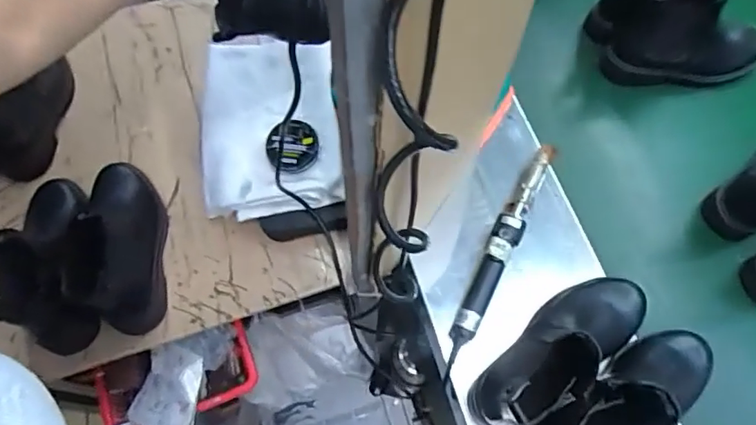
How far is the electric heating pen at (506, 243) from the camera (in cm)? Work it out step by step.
Opposite edges: (545, 145), (458, 340)
Physical size across the line of sight ≈ 27.1 cm
Apparent size = sqrt((545 - 458)^2 + (340 - 145)^2) = 214 px
Focal length ≈ 520 px
Distance = focal length * physical size / apparent size = 520 * 27.1 / 214 = 65.9 cm
